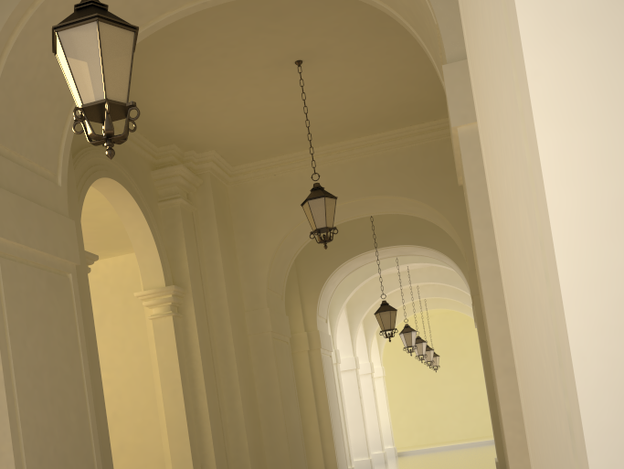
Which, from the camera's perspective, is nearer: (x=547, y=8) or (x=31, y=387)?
(x=547, y=8)

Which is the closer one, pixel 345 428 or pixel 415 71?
pixel 415 71

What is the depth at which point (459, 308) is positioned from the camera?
34.7 meters

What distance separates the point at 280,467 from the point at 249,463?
1.04 meters

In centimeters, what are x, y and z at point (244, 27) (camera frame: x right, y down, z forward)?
(-82, -242, 1026)

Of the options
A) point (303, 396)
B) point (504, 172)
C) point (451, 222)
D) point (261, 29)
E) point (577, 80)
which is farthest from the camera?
point (303, 396)

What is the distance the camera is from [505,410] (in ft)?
16.9

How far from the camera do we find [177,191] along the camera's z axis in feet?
44.1

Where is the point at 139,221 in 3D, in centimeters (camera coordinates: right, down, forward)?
(-263, -19, 1241)

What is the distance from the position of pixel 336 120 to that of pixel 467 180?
8195 mm

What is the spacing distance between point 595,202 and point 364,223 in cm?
1816

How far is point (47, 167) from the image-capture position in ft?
24.3

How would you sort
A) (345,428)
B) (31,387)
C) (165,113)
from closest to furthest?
(31,387) → (165,113) → (345,428)

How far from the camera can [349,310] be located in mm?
27894

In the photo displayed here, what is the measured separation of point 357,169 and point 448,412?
27049 mm

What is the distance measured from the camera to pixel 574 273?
89 centimetres

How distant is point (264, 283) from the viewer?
1456 centimetres

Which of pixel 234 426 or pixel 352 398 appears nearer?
pixel 234 426

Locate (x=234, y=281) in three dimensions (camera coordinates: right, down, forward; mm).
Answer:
(-1373, 820, 14247)

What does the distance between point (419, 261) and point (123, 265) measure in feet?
28.6

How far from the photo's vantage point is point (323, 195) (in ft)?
35.0

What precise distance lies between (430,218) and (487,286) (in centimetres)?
1003

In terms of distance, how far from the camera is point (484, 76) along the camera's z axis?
1.73 metres
